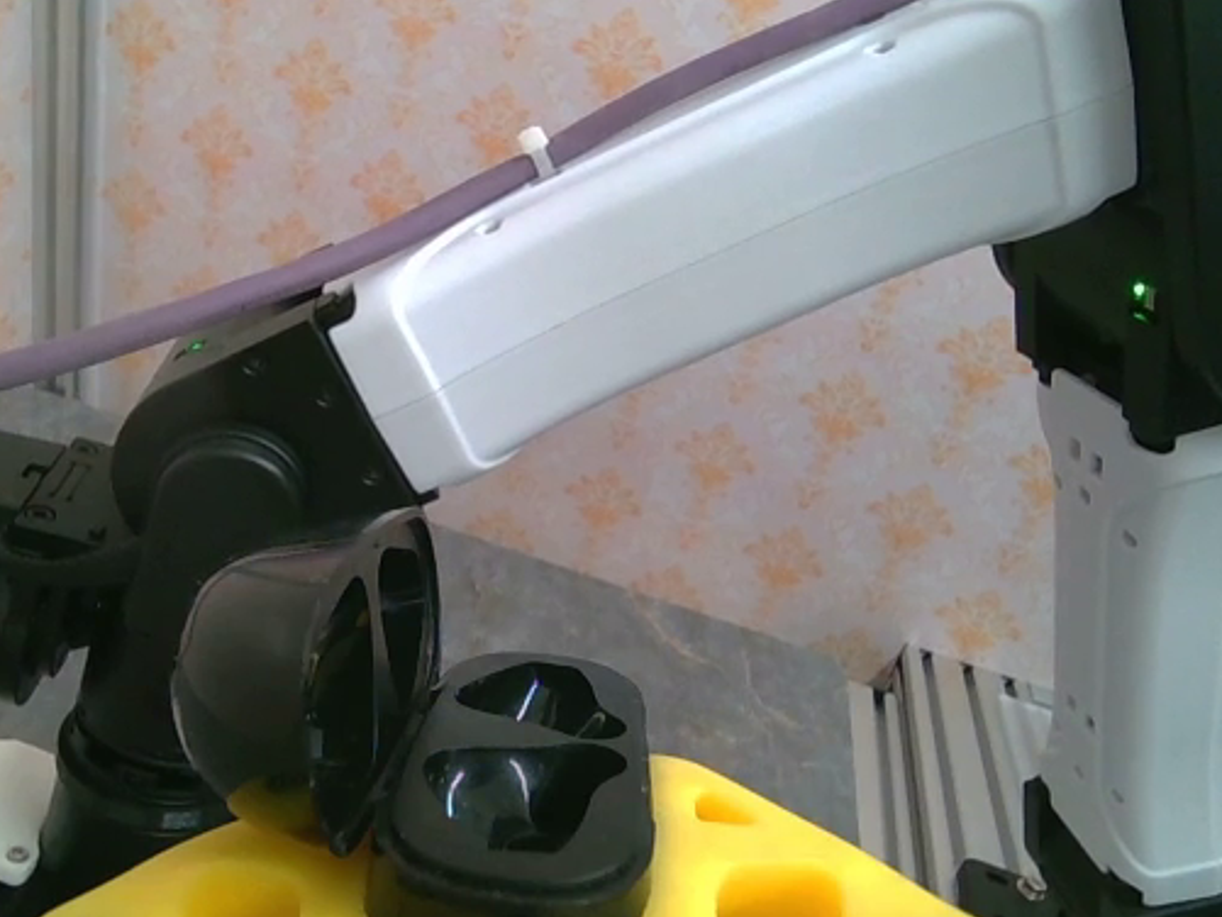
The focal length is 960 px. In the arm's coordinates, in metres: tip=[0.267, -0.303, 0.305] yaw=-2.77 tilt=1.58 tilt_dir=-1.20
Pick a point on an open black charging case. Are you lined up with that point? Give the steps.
Open black charging case: pixel (510, 788)
Where the gripper would land, going straight down: (505, 828)
Gap right in the picture ≈ -0.002 m
Gap up in the picture ≈ -0.009 m, after correcting for the viewing angle (in raw pixels, the point is above the landing spot)
Picture right, in the arm's axes = (cos(yaw), sin(yaw)) = (cos(-2.77), sin(-2.77)) = (-0.932, -0.363)
Picture up, in the arm's axes = (-sin(yaw), cos(yaw)) = (0.363, -0.932)
Move = gap right × picture right + gap up × picture up = -0.002 × (-0.932, -0.363) + (-0.009) × (0.363, -0.932) = (-0.001, 0.009) m
New position = tip + move = (0.267, -0.303) + (-0.001, 0.009) = (0.266, -0.294) m
Distance to move = √((-0.001)² + 0.009²) = 0.009 m
Lined up (within 0.02 m)? 0.009 < 0.02, so yes
